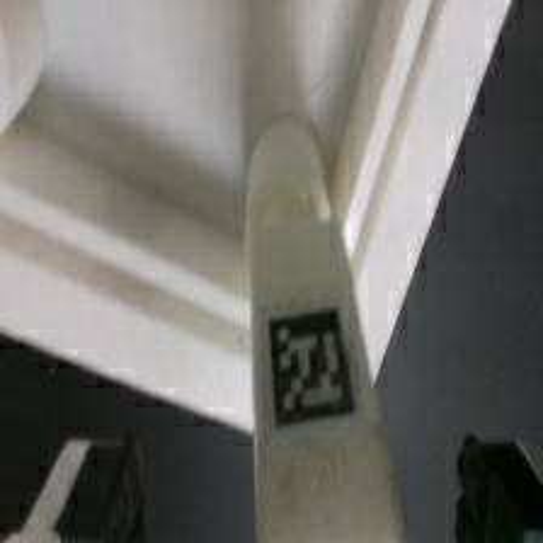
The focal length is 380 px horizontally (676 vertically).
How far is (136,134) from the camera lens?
0.504 ft

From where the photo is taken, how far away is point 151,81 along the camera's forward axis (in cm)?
14.8

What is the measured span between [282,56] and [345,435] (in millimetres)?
91

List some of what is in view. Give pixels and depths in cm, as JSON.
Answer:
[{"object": "tabletop", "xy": [170, 146], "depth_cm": 15.6}, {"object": "leg", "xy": [304, 340], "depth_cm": 10.2}]

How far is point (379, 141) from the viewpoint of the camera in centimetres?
13.5

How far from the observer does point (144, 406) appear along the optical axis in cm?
19.8

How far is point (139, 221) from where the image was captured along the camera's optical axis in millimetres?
147

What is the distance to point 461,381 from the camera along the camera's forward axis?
20.6cm

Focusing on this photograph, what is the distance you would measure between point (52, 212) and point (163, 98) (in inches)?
1.81

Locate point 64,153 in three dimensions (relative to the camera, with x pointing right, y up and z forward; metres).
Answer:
(-0.083, 0.025, 0.151)

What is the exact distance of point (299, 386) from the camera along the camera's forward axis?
96mm

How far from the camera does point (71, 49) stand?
14.3 centimetres

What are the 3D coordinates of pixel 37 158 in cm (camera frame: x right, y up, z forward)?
(-8.9, 2.3, 14.4)

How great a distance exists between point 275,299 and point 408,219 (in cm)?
6.3

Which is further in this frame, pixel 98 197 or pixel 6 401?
pixel 6 401

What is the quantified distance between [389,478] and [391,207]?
71mm

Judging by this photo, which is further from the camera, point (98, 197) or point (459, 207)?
point (459, 207)

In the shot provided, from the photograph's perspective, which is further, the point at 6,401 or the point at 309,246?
the point at 6,401
